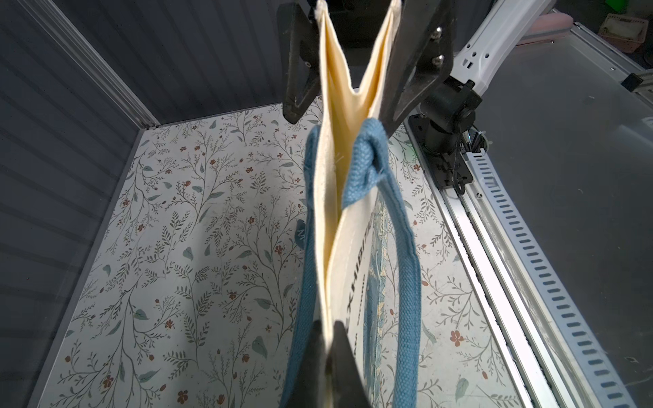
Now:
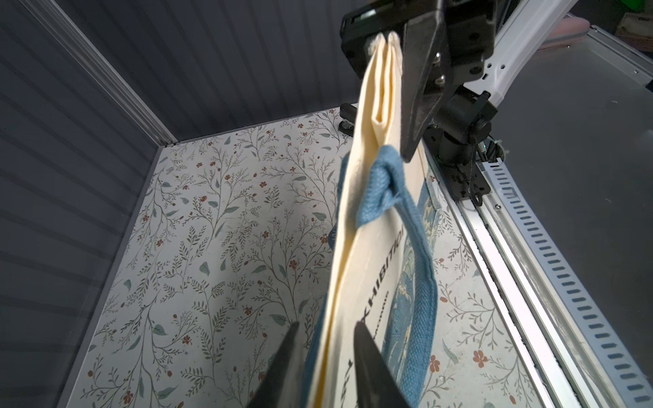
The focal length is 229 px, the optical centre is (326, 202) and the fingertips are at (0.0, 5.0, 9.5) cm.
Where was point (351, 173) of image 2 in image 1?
[323, 146]
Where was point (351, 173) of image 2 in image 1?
[323, 146]
